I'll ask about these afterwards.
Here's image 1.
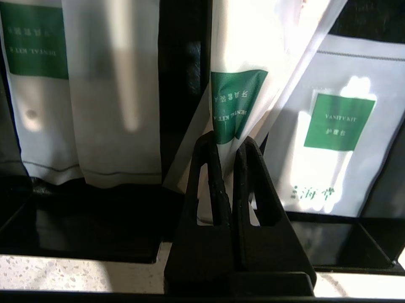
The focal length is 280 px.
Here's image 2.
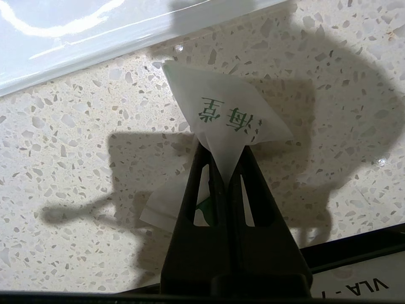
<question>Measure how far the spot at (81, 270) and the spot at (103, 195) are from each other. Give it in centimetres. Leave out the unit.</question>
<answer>5.5</answer>
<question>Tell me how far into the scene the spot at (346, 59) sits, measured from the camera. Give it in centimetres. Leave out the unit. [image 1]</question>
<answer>12.6</answer>
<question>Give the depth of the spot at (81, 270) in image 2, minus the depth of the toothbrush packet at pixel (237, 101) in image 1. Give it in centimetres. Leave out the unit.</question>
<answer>4.3</answer>
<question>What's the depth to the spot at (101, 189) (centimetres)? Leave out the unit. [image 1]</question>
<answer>15.6</answer>
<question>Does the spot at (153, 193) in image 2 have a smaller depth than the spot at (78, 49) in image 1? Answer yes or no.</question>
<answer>No.</answer>
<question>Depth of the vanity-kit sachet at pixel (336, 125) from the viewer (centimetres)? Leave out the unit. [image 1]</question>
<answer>13.7</answer>
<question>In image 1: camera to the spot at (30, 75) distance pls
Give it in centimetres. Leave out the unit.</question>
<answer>12.1</answer>
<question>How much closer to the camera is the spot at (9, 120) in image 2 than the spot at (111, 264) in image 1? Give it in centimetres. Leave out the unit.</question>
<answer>6.9</answer>
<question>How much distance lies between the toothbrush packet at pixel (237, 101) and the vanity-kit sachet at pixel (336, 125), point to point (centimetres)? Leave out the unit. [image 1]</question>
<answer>5.6</answer>
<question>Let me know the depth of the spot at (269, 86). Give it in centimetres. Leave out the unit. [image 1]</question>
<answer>12.3</answer>
